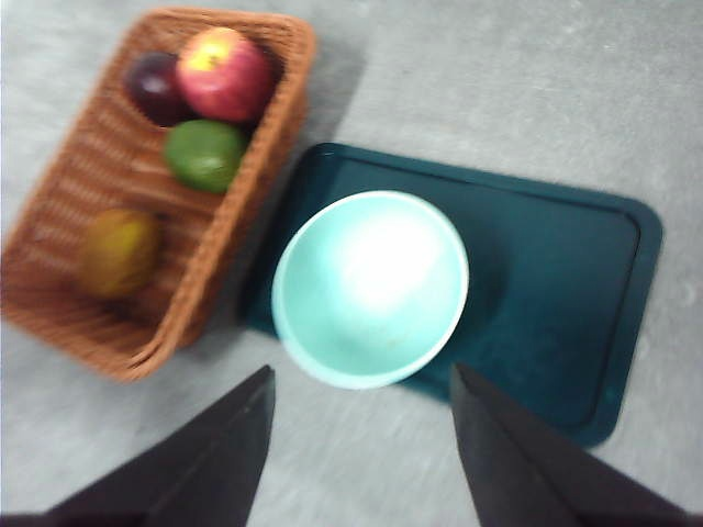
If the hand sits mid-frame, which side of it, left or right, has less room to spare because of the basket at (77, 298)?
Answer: Left
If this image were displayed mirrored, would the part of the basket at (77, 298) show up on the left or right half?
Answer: Right
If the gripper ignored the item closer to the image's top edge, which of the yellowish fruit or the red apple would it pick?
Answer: The yellowish fruit
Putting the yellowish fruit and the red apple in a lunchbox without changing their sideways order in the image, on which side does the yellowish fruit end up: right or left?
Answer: Left
